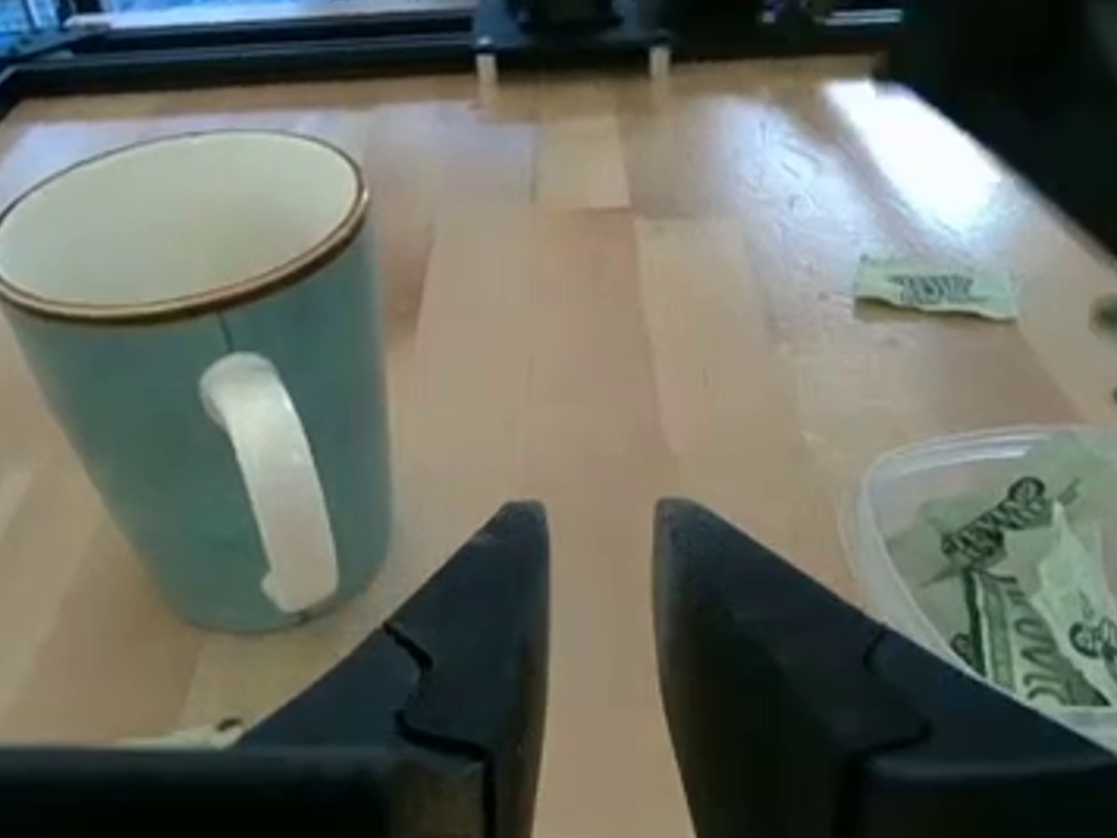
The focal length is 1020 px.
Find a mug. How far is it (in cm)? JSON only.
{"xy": [183, 255], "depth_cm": 25.8}
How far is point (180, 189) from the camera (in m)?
0.273
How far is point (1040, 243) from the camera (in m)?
0.440
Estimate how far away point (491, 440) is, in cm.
35.7
